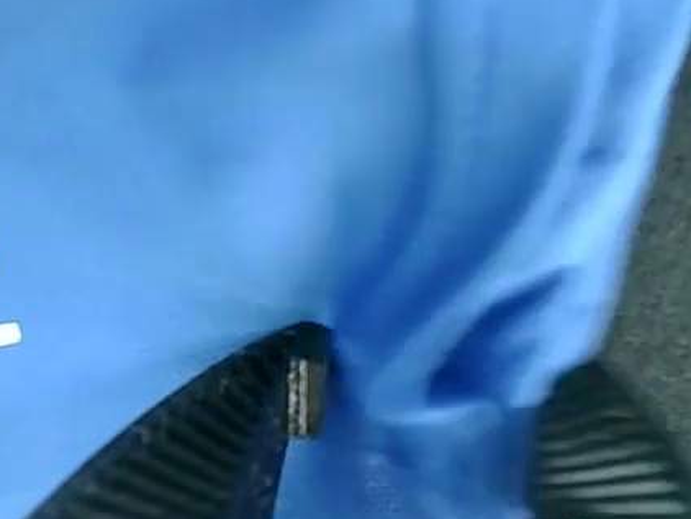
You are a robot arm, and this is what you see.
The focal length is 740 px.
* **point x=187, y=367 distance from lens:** 4.9 inches
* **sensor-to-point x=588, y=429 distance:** 3.9 inches
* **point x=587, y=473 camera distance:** 3.6 inches
